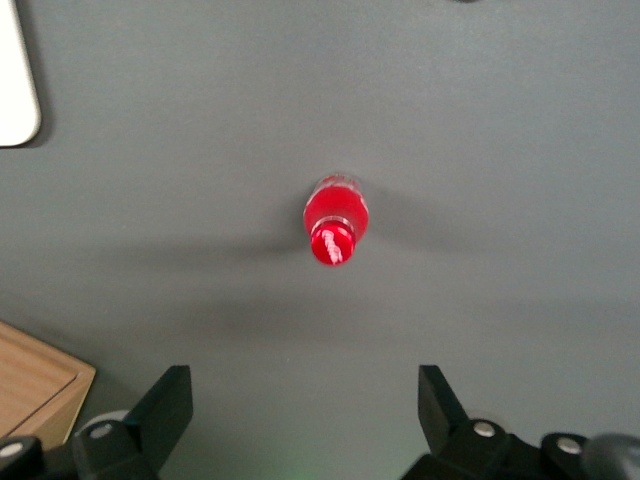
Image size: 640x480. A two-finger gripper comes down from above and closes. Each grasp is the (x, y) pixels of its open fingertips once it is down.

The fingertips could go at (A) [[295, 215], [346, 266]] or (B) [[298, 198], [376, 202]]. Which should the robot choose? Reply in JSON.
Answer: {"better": "A", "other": "slips"}

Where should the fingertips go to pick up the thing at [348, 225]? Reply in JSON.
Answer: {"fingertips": [[298, 219], [375, 221]]}

